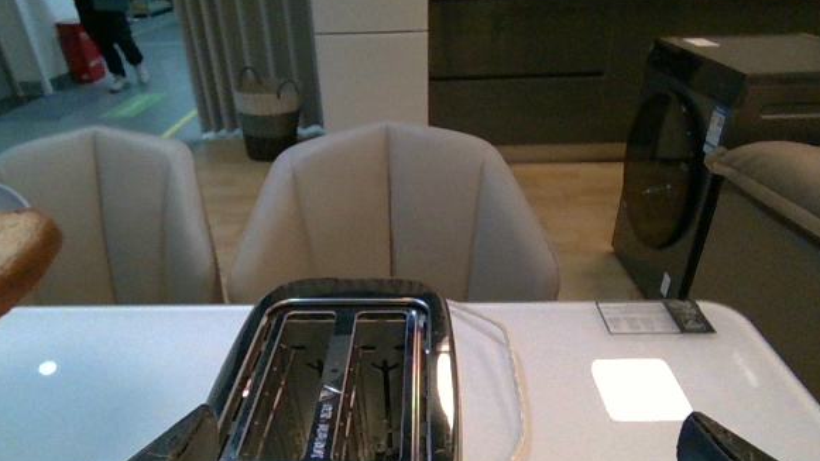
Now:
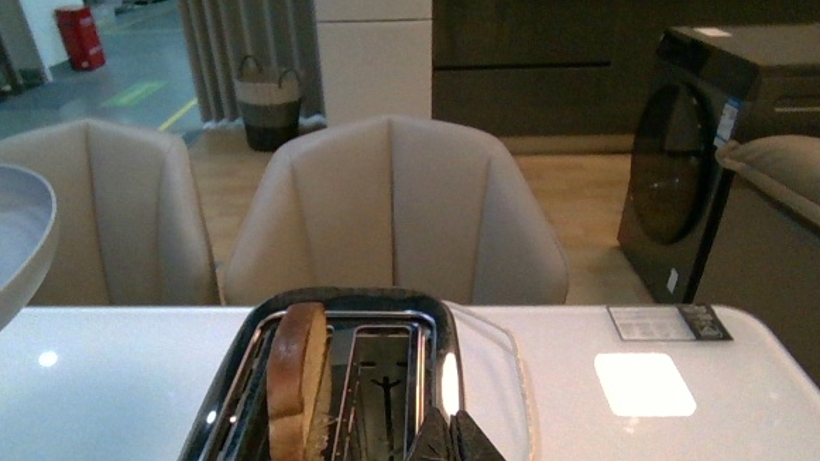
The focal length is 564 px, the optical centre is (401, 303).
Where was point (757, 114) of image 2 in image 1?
[744, 121]
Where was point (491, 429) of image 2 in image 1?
[485, 416]
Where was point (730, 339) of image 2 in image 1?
[713, 332]
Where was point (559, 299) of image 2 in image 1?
[551, 297]
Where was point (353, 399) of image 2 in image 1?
[354, 378]
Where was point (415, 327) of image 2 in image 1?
[412, 314]
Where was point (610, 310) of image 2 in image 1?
[599, 306]
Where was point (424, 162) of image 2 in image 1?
[420, 167]
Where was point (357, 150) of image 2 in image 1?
[356, 155]
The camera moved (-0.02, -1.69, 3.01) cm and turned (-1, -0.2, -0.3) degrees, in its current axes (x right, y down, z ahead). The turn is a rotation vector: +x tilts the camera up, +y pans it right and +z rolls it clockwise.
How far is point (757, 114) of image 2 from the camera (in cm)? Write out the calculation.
Same point in image 1: (744, 121)
Lens distortion: small
Corrected for the turn = (744, 121) rotated by (1, 0.2, 0.3) degrees = (750, 111)
Disparity in x = 750 - 757 = -7 px, too small to triangulate
Depth by eye: about 145.3 cm
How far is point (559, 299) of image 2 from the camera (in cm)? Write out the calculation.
Same point in image 1: (551, 297)
Lens distortion: small
Corrected for the turn = (551, 297) rotated by (1, 0.2, 0.3) degrees = (553, 288)
Disparity in y = 288 - 299 = -11 px
Pixels from centre = 288 - 303 = -15 px
Depth = (focal length * move down - pixels from centre * move ahead) / disparity = (564 * (-1.69) - (-15) * 3.01) / (-11) = (-953.16 - (-45.15)) / (-11) = -908.01 / (-11) = 82.5 cm
